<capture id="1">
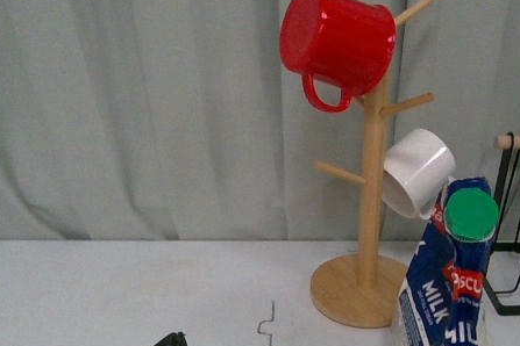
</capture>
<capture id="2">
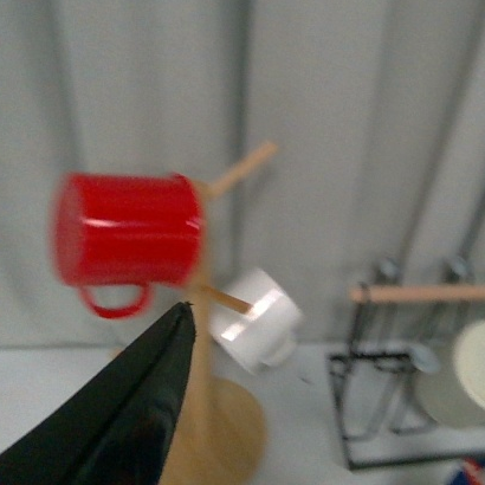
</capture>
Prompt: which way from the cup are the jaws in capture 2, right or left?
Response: right

